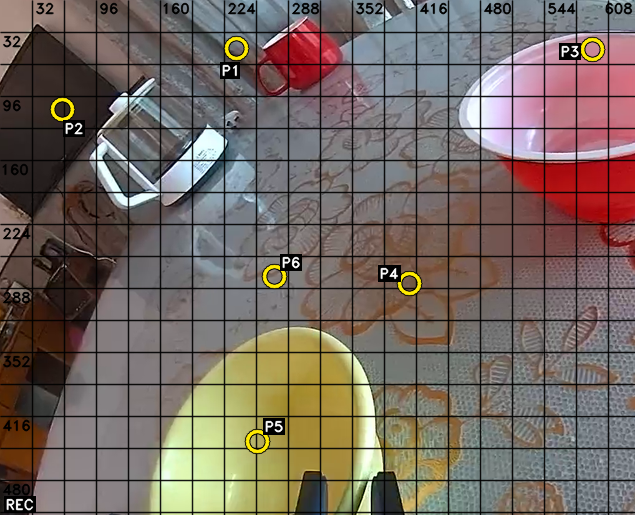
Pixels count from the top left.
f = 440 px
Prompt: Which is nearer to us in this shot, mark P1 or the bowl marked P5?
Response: bowl marked P5

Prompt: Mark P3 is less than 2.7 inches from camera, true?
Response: no

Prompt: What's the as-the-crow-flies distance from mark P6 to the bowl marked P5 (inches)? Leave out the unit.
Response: 5.5

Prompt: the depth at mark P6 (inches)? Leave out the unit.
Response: 12.0

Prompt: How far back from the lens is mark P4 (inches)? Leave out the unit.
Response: 8.4

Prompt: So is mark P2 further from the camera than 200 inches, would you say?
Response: no

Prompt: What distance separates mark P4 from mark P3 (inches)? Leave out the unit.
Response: 6.2

